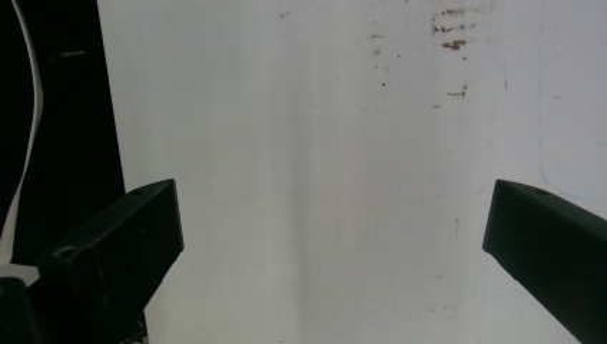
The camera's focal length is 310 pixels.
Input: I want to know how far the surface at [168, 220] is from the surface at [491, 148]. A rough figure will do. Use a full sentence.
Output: The distance of the surface at [168, 220] from the surface at [491, 148] is about 22 cm.
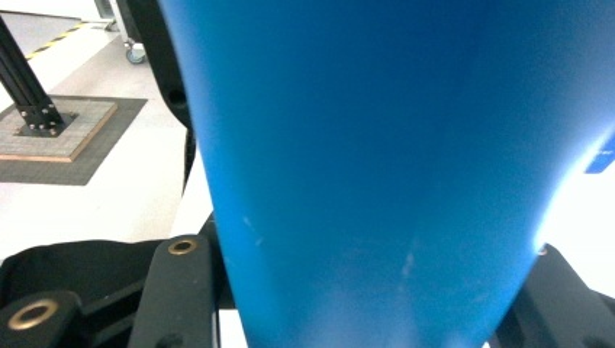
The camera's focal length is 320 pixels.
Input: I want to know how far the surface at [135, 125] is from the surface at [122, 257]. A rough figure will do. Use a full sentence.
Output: The distance of the surface at [135, 125] from the surface at [122, 257] is about 128 cm.
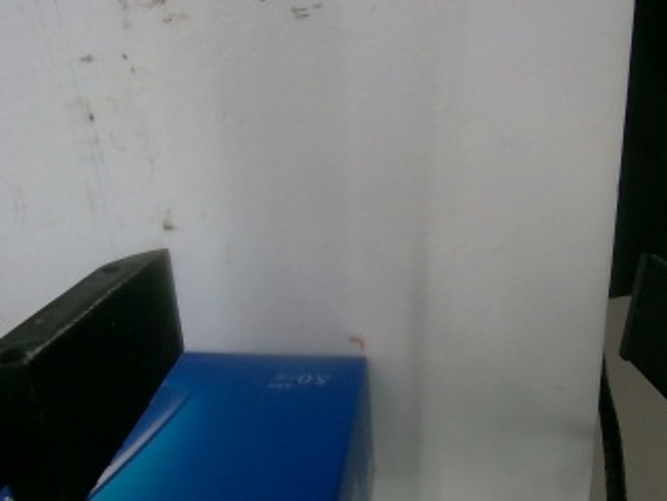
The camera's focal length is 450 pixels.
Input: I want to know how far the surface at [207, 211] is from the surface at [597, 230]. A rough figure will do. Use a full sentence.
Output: The distance of the surface at [207, 211] from the surface at [597, 230] is about 22 cm.
